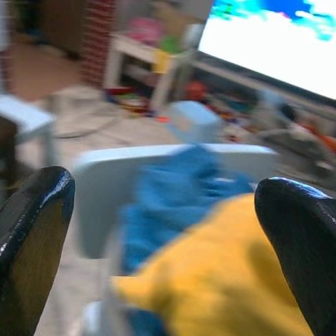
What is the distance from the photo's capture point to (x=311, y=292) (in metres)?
0.08

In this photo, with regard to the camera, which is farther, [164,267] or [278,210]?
[164,267]

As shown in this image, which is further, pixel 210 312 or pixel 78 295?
pixel 78 295

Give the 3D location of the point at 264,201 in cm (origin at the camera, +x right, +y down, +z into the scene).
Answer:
(3.3, 1.1, 10.0)

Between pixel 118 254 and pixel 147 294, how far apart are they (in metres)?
0.09

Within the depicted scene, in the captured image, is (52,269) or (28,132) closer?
(52,269)

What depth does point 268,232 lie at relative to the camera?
10.0 centimetres

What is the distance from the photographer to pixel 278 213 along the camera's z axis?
9.2cm

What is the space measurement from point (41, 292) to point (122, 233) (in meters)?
0.25

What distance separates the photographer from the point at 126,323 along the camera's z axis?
0.25 metres

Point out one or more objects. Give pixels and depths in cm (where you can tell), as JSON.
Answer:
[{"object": "blue garment", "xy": [183, 189], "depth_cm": 34.3}, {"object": "yellow garment", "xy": [231, 280]}, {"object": "small pale-blue chair", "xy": [98, 182], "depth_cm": 36.9}]

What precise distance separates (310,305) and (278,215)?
2.6cm

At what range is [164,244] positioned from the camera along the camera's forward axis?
291mm

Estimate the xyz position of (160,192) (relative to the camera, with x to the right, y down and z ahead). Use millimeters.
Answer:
(-9, 30, 344)

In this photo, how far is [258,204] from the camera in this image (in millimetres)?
105

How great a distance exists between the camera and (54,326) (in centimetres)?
77.3

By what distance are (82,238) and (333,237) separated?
1.222 ft

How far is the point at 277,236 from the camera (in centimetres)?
9.3
